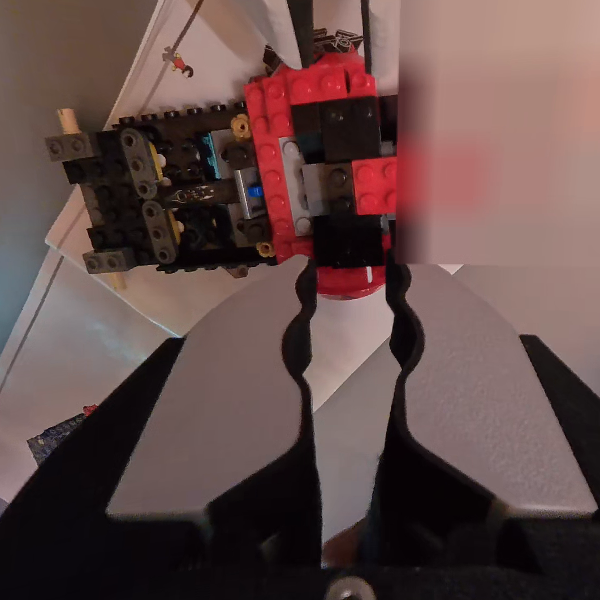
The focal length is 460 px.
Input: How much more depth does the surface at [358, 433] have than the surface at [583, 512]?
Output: About 14.8 cm
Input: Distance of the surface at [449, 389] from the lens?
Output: About 7.9 cm
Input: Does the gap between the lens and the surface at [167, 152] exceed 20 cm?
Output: No
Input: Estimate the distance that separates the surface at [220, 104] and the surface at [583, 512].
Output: About 15.1 cm
